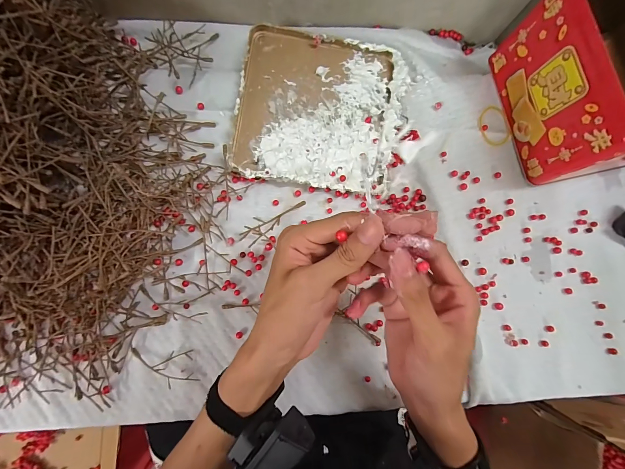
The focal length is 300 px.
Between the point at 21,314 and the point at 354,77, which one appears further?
the point at 354,77

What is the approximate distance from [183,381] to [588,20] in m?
0.528

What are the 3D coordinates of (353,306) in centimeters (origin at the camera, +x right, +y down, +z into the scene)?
(2.9, 5.1, 21.0)

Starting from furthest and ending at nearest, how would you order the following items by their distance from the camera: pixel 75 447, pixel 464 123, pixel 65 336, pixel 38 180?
pixel 75 447 > pixel 464 123 > pixel 65 336 > pixel 38 180

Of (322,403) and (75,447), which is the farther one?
(75,447)

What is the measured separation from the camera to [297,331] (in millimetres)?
187

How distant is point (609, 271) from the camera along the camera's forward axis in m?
0.367

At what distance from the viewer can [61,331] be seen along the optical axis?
304 mm

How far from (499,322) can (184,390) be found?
367 mm

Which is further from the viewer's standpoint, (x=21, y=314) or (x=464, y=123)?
(x=464, y=123)

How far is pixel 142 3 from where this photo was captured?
0.349m

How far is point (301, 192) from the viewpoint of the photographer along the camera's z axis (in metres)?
0.352

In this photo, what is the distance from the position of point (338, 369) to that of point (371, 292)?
15.9 cm

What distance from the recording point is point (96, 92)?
31.5cm

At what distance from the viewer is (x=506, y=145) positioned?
14.92 inches

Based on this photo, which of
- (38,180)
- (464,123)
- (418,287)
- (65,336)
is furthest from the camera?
(464,123)

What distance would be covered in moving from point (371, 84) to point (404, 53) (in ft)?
0.202

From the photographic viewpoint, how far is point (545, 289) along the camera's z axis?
1.185 feet

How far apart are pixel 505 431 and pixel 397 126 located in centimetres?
51.3

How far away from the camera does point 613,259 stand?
0.370m

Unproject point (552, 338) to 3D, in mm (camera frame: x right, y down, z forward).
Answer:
(287, 125, 354)

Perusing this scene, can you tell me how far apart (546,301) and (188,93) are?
0.504 metres

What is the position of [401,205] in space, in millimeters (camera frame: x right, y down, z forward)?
(107, -35, 357)
